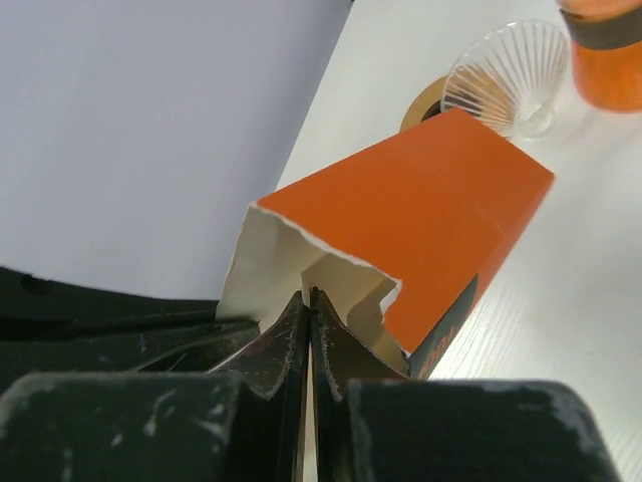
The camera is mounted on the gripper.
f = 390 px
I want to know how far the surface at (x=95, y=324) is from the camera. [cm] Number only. 12
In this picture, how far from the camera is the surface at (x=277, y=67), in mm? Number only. 626
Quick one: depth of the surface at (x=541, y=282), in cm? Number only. 32
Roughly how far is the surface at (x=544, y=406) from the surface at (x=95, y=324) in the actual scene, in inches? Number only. 5
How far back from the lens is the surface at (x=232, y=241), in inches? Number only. 27
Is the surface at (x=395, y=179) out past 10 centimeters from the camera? Yes
